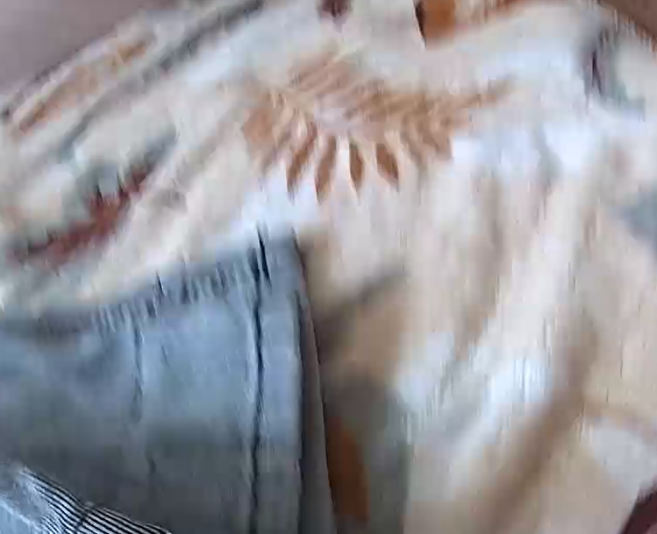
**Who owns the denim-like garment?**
I can't tell who owns it from the photo.

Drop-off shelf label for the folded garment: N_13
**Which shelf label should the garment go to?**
The garment should go to the shelf labeled N_13.

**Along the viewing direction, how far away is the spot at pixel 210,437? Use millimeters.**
164

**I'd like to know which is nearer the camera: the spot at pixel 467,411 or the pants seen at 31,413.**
spot at pixel 467,411

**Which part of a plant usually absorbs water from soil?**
The roots usually absorb water from the soil.

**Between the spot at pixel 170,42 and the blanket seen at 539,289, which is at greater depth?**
spot at pixel 170,42

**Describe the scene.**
A grayish-blue, denim-like garment lies on cream fabric printed with leaves in orange-brown, rust and gray. A bit of dark-and-light striped fabric shows at the lower left. The picture is somewhat blurry.

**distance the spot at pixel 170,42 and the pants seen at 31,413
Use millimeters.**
379

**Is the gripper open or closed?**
I can't tell, because the gripper's jaws aren't clearly visible.

